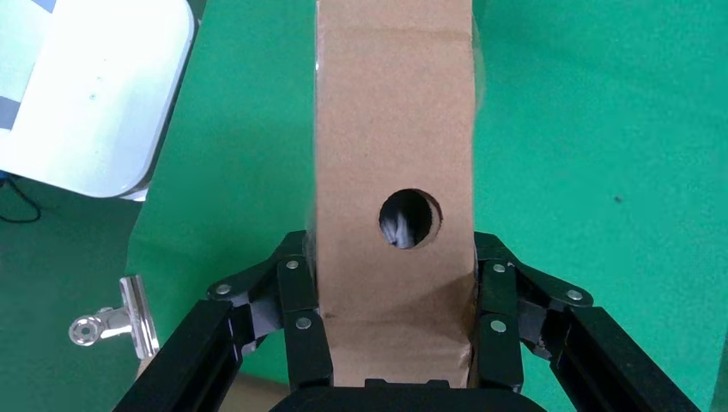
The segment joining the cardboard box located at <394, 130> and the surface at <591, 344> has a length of 80 mm.
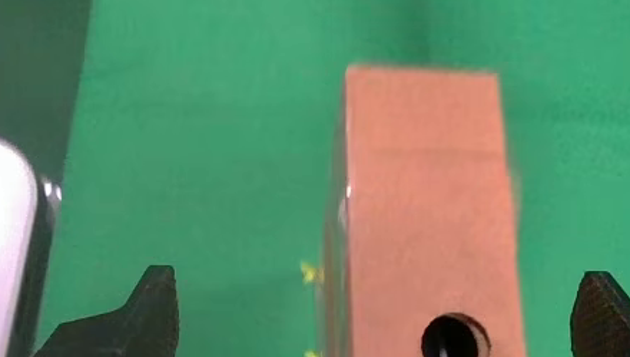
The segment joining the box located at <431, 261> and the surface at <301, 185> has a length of 259 mm.
